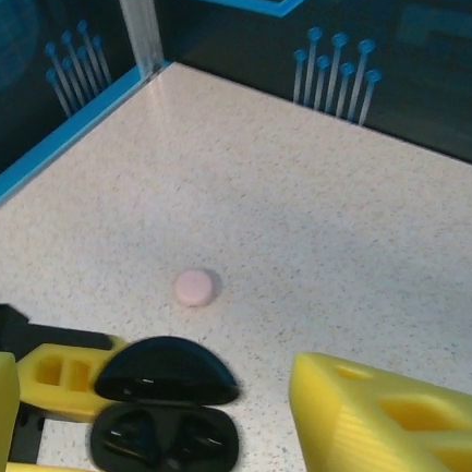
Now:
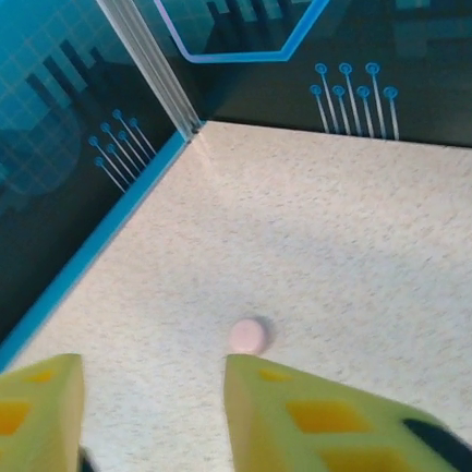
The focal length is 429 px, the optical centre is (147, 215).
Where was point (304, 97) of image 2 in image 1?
[285, 61]
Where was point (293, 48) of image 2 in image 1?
[294, 4]
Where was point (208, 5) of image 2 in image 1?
out of view
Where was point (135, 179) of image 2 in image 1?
[83, 105]
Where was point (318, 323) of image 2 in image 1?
[266, 284]
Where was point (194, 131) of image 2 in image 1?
[155, 69]
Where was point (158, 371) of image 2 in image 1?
[90, 309]
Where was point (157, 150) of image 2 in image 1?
[113, 80]
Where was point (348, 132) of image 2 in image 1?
[315, 107]
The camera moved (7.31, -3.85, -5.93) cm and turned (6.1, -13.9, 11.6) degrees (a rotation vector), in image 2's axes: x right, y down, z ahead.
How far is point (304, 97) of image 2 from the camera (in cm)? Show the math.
Match in image 1: (285, 61)
Lens distortion: small
With the camera's turn undone = (285, 61) rotated by (-6.1, 13.9, -11.6) degrees = (370, 61)
Parallax in x = 370 - 304 = 66 px
Pixels from centre = 370 - 147 = 223 px
Depth = (focal length * move right - pixels from centre * move ahead) / parallax = (429 * 7.31 - 223 * (-5.93)) / 66 = (3135.99 - (-1322.39)) / 66 = 4458.38 / 66 = 67.6 cm
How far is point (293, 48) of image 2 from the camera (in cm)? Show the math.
Match in image 1: (294, 4)
Lens distortion: small
With the camera's turn undone = (294, 4) rotated by (-6.1, 13.9, -11.6) degrees = (365, 2)
Parallax in x = 365 - 293 = 72 px
Pixels from centre = 365 - 147 = 218 px
Depth = (focal length * move right - pixels from centre * move ahead) / parallax = (429 * 7.31 - 218 * (-5.93)) / 72 = (3135.99 - (-1292.74)) / 72 = 4428.73 / 72 = 61.5 cm
